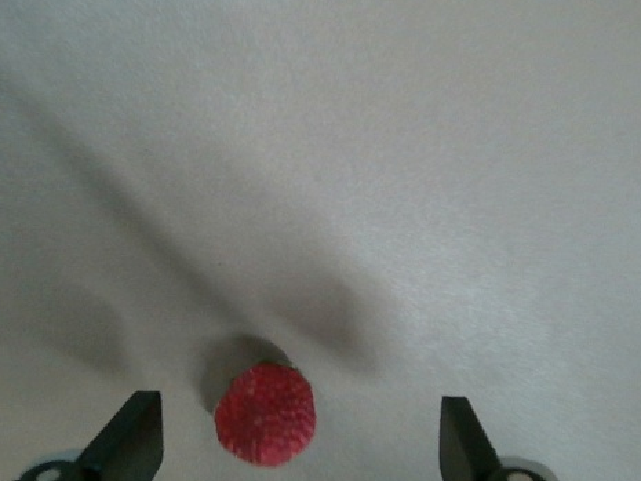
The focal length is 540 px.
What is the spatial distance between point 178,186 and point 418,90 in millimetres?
81

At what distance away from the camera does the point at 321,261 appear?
173mm

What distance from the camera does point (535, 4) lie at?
0.549 ft

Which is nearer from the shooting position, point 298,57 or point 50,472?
point 50,472

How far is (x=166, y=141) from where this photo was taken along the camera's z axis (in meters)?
0.162

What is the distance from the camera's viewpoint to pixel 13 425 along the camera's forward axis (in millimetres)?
170

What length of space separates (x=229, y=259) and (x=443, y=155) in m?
0.076

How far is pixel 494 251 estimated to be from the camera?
7.03 inches

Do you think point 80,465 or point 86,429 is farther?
point 86,429

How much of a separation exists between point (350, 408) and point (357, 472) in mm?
23

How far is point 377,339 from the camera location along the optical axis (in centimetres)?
17.9

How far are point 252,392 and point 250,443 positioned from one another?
0.047 ft

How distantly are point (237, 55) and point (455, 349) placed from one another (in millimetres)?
119

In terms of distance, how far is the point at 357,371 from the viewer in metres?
0.180

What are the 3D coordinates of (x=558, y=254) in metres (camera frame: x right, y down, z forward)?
(0.082, 0.005, 0.181)

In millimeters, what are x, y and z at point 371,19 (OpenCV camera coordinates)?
(16, -68, 163)

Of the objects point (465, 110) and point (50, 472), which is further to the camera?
point (465, 110)

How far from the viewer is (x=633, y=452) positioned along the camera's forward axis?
19.6 cm

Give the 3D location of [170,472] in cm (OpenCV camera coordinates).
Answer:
(-4.9, 7.6, 17.8)

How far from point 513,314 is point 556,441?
2.04 inches

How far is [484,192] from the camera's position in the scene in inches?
6.89
